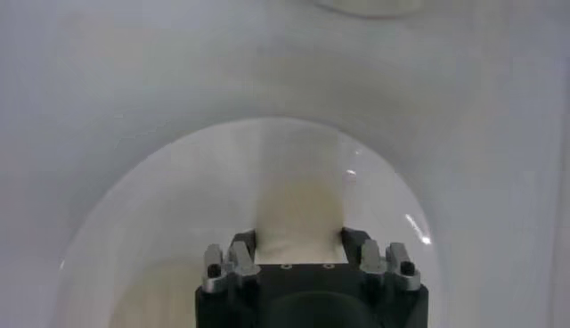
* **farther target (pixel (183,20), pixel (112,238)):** Pixel (183,20)
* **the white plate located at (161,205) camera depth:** 0.217 meters
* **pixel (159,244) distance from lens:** 0.222 meters
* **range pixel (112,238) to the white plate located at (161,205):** 0.039 meters
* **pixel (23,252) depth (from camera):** 0.211 meters
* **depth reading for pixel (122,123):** 0.226 meters
